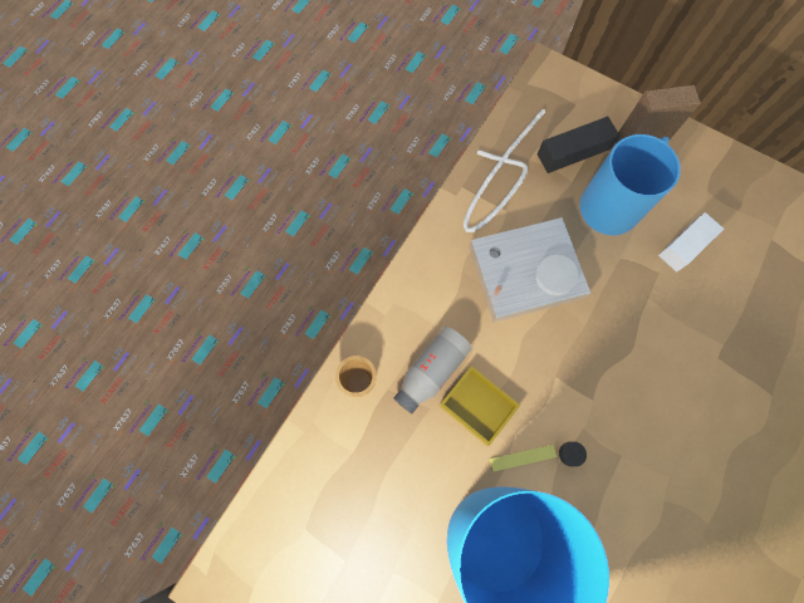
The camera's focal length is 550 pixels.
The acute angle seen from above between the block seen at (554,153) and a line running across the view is 23°.
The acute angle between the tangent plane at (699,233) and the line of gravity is 90°.
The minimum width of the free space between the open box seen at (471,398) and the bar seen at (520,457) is 1.5 cm.
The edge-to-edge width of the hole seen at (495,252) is 1.5 cm.
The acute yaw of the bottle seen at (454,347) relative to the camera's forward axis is 39°.
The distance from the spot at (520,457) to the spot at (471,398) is 9.1 cm.
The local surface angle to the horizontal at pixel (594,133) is 0°.
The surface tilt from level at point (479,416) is 0°.
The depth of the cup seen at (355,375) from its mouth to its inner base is 4.5 cm.
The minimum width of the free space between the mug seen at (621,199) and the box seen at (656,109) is 2.6 cm.
